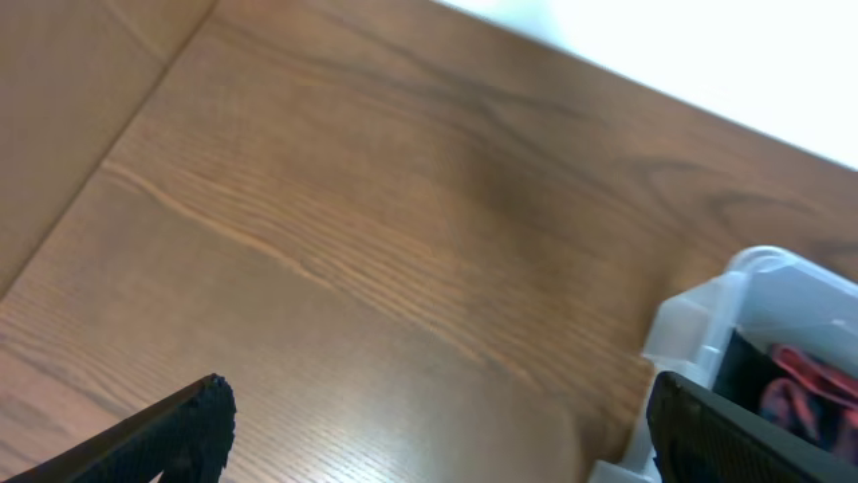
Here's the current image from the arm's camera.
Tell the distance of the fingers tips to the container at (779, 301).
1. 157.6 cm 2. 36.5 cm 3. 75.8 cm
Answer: 2
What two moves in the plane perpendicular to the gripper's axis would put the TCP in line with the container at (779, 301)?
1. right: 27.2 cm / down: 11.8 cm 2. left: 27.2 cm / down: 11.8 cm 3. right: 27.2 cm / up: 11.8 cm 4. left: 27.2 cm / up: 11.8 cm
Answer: 1
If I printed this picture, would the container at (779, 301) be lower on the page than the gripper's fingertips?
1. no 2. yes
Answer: 1
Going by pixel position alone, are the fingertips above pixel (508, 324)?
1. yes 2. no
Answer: 2
